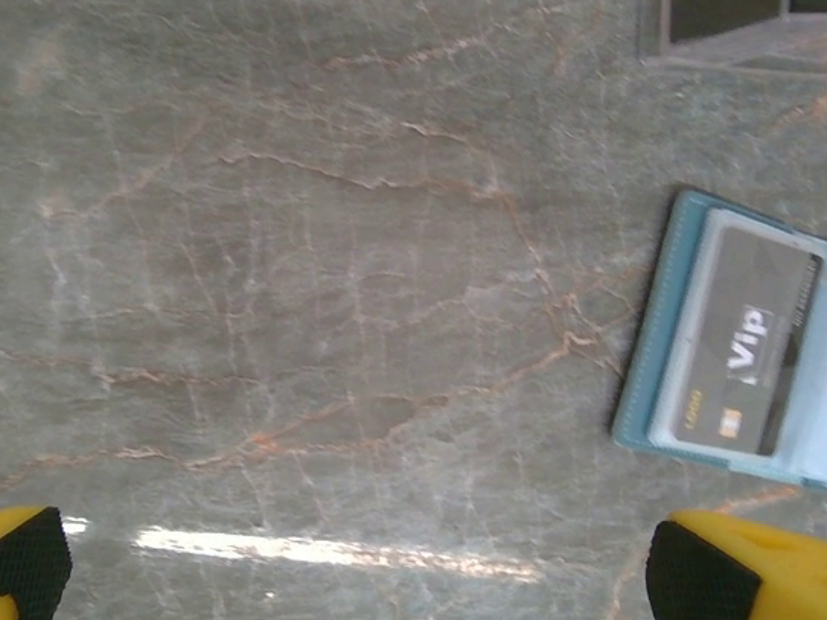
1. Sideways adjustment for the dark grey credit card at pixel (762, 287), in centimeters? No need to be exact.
16 cm right
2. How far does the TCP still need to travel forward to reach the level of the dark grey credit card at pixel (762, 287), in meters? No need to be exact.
0.15 m
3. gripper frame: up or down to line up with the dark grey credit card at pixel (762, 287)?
down
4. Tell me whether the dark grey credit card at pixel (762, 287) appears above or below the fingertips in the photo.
above
